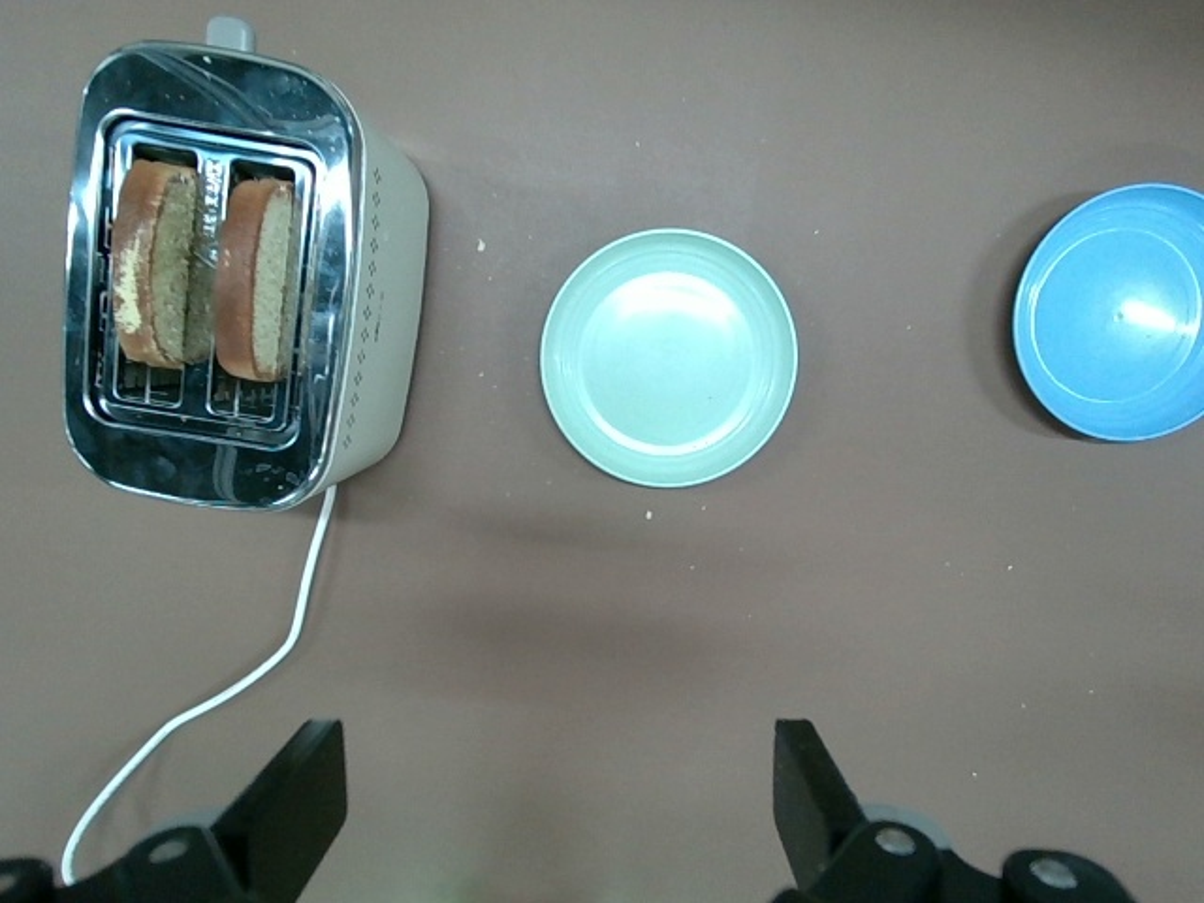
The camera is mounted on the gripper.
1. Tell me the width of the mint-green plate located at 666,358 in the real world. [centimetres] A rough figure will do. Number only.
20
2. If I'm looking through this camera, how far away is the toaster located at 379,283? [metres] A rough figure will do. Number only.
0.45
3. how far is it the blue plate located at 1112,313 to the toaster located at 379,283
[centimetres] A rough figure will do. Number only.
56
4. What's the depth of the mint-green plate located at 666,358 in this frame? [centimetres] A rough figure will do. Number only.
58
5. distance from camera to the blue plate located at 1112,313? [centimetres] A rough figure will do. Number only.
58
